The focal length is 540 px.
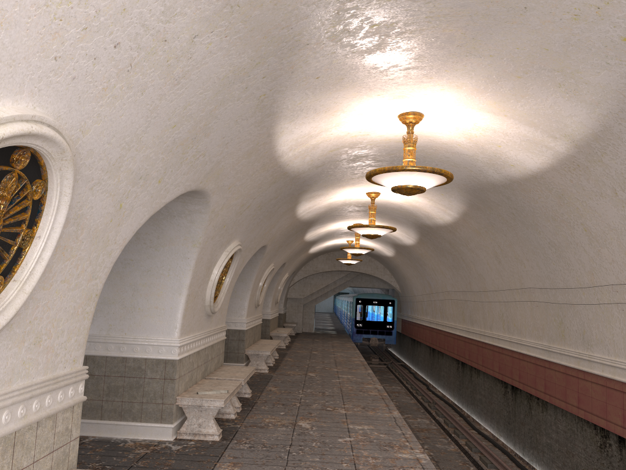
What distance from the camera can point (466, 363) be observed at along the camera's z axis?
14134 mm

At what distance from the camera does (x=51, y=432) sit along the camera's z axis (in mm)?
3633

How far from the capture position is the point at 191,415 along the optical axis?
22.4ft

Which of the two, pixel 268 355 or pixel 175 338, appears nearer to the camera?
pixel 175 338

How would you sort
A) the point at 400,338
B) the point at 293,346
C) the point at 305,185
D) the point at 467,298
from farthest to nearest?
the point at 400,338 → the point at 293,346 → the point at 467,298 → the point at 305,185

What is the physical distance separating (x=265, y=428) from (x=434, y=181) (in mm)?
4089

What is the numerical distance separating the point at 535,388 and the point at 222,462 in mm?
6094

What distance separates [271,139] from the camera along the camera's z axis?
5.79 m

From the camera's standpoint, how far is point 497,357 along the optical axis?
459 inches

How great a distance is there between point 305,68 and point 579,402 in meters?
6.46

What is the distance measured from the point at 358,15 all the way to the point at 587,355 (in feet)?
20.1

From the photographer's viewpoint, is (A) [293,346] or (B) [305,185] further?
(A) [293,346]

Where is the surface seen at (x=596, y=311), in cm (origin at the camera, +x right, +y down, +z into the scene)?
(385, 104, 737)

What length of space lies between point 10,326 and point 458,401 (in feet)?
45.9

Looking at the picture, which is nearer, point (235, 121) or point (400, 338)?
point (235, 121)

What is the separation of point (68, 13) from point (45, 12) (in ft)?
0.39

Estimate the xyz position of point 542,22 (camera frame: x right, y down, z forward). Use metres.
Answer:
(1.71, -1.59, 4.05)

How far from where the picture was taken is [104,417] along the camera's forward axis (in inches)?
264

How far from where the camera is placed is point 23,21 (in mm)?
2152

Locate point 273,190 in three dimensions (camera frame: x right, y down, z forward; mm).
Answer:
(-575, -656, 7909)

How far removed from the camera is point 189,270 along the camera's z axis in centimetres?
676

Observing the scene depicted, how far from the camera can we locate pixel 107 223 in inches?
153

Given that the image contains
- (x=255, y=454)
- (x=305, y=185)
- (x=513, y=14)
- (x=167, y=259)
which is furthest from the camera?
(x=305, y=185)
